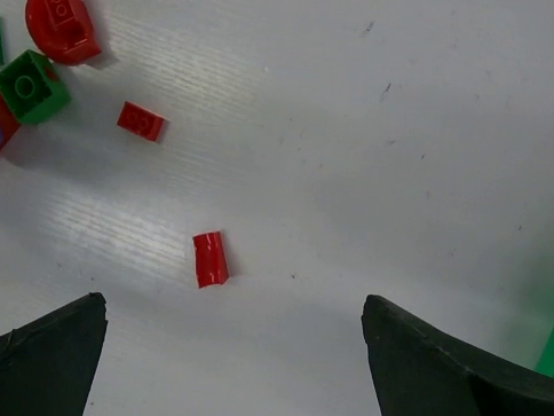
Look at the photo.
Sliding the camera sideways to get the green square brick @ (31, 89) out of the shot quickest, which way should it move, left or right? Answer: Right.
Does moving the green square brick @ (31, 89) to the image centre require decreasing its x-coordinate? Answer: No.
